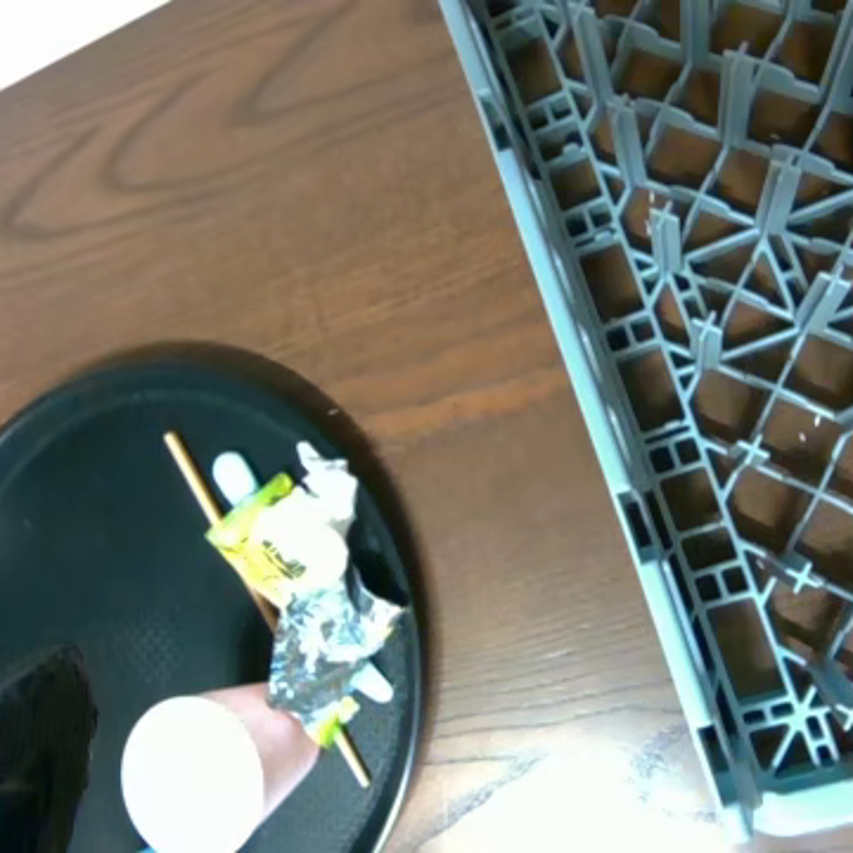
<question>L/R offset to the thin stick at (171, 437) from the tips?
A. 19.6 cm to the right
B. 19.6 cm to the left</question>
<answer>B.</answer>
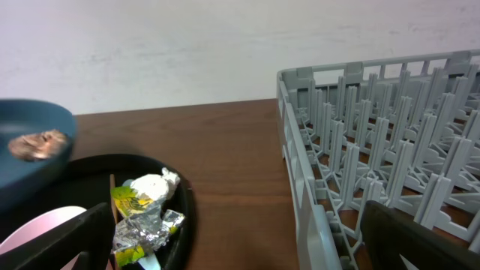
<question>L/R offset to the dark blue plate at (28, 116) from the tips?
A. 32.6 cm to the right
B. 32.6 cm to the left</question>
<answer>B.</answer>
